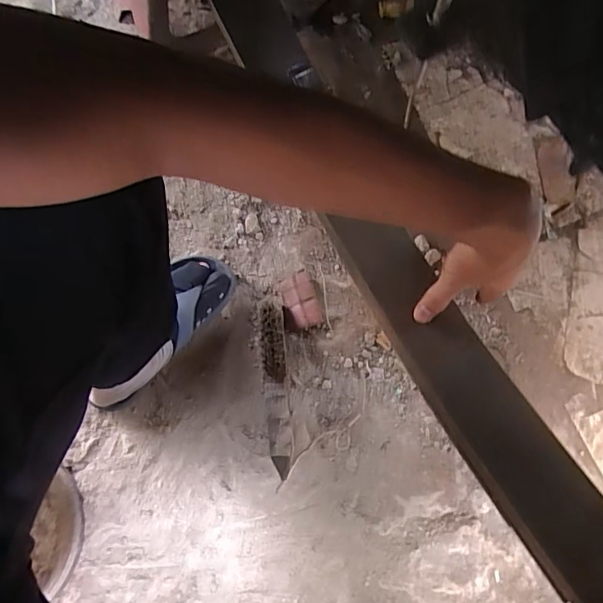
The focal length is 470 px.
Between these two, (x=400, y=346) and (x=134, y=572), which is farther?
(x=134, y=572)

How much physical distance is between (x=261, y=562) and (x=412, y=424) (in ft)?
0.862

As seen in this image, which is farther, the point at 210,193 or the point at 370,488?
the point at 210,193

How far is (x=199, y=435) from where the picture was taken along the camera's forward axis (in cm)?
63.0

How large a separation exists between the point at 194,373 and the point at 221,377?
0.134ft

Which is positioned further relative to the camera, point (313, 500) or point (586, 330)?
point (586, 330)

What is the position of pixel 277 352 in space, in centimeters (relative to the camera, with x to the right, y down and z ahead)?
(-3.1, 6.7, 60.8)

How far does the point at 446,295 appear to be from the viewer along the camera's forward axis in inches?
15.40

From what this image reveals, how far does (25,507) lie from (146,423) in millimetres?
261

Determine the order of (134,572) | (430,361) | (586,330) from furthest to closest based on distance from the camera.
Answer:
1. (586,330)
2. (134,572)
3. (430,361)

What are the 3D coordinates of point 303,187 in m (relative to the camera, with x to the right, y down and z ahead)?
(0.001, -0.063, 0.259)

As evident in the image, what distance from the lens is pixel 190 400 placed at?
2.117 ft

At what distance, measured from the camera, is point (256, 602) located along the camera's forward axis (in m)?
0.582

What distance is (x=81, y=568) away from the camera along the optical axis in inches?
23.53

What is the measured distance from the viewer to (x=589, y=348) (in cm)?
66.6

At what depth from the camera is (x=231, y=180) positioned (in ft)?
0.798

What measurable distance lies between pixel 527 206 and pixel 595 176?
56.4 cm

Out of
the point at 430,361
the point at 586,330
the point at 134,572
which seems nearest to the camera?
the point at 430,361

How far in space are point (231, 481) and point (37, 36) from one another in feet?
1.794

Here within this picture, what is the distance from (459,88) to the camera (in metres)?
0.776

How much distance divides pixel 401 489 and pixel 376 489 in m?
0.033

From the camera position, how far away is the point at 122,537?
60.3 centimetres

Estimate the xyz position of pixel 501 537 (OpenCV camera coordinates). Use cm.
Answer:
(25.2, 29.7, 58.7)
